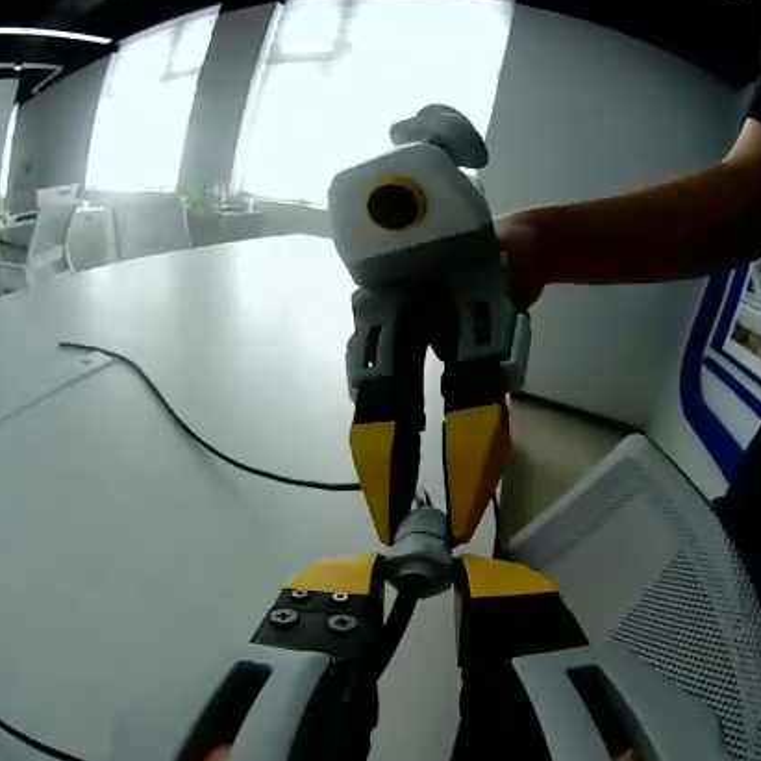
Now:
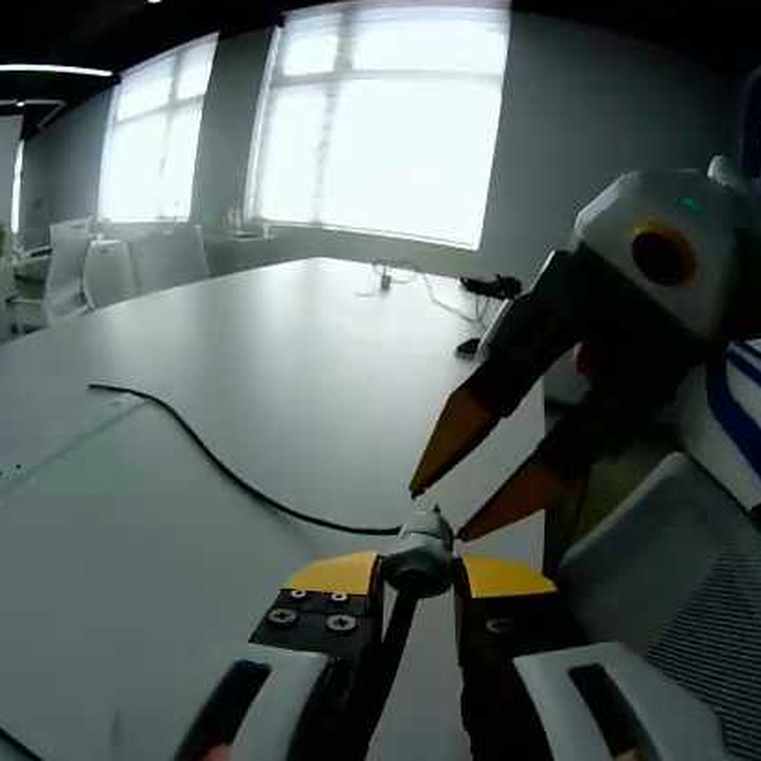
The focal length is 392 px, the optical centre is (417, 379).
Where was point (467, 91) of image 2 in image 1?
[463, 79]
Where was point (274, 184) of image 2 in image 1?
[263, 160]
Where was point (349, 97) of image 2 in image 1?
[344, 77]
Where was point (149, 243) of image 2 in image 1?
[133, 212]
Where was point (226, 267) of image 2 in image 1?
[208, 238]
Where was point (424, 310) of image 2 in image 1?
hidden
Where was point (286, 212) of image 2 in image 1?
[271, 188]
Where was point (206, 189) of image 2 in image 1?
[194, 162]
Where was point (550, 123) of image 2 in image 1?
[544, 116]
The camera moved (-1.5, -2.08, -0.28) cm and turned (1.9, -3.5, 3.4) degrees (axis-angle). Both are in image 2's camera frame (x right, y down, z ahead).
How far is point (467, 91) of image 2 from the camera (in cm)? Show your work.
In image 1: (463, 79)
Lens distortion: too large to triangulate
Depth by eye ~ 202.3 cm
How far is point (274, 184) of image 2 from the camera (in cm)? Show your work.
In image 1: (263, 160)
Lens distortion: too large to triangulate
Depth by eye ~ 266.4 cm
